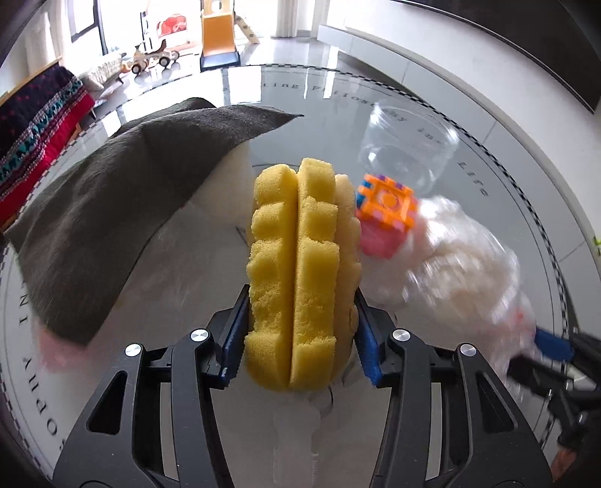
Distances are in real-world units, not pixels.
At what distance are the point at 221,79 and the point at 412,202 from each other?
1.213 feet

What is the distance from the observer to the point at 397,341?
0.072m

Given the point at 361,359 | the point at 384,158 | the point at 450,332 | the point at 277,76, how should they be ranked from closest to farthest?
the point at 361,359 < the point at 450,332 < the point at 384,158 < the point at 277,76

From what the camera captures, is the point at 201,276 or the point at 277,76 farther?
the point at 277,76

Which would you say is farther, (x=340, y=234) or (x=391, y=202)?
(x=391, y=202)

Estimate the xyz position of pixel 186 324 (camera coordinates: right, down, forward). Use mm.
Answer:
(-70, 51, 122)

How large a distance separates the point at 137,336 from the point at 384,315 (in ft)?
0.472

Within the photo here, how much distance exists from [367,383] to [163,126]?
0.640 feet

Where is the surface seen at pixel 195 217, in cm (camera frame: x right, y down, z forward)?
(-7.9, -1.6, 16.2)

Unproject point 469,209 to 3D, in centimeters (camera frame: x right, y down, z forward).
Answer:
(17.8, -3.2, 19.9)

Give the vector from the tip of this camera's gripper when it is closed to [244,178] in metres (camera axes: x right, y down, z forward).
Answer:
(-0.035, -0.073, 0.008)

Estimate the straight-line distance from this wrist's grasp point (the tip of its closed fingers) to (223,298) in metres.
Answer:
0.047

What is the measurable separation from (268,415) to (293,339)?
6.2cm

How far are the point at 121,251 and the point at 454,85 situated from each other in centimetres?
130.4

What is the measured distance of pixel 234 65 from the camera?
59.10 inches

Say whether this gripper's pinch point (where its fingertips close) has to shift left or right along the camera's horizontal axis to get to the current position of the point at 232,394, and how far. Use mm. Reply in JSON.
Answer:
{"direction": "left", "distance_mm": 38}

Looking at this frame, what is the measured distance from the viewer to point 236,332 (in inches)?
3.20

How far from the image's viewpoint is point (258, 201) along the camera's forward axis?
10.8cm

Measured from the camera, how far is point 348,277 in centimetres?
9.6

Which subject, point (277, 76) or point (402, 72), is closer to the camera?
point (277, 76)

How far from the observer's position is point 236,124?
13.1cm

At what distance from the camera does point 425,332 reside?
0.130 metres

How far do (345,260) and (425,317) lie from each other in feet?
0.289

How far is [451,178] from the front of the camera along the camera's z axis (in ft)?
0.726

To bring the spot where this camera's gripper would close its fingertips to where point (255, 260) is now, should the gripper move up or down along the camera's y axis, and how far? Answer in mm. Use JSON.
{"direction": "up", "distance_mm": 26}

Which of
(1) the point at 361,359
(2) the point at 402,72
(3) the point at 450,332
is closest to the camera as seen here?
(1) the point at 361,359

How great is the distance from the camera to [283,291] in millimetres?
89
